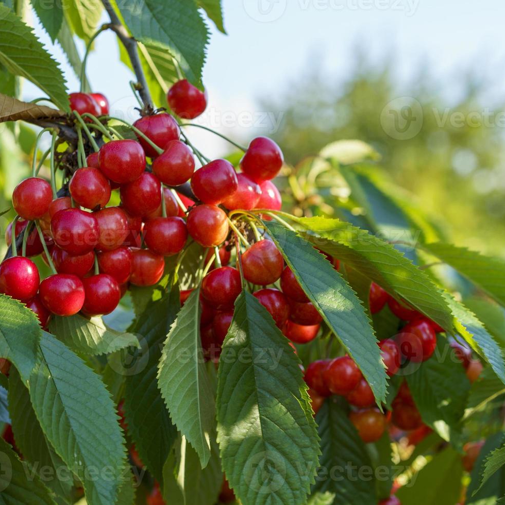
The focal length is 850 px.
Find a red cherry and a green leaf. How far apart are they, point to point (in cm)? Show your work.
Red cherry: at (74, 231), depth ≈ 35.9 cm
Green leaf: at (333, 303), depth ≈ 34.1 cm
Offset in the image plane ≈ 11.0 cm
Depth offset = 35.9 − 34.1 = 1.8 cm
Straight-line distance = √(offset in the image plane² + depth offset²) = √(11.0² + 1.8²) = 11.1 cm
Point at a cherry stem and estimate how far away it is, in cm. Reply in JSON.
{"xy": [216, 134], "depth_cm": 42.5}
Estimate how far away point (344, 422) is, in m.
0.450
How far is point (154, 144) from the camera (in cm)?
39.7
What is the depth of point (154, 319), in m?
0.403
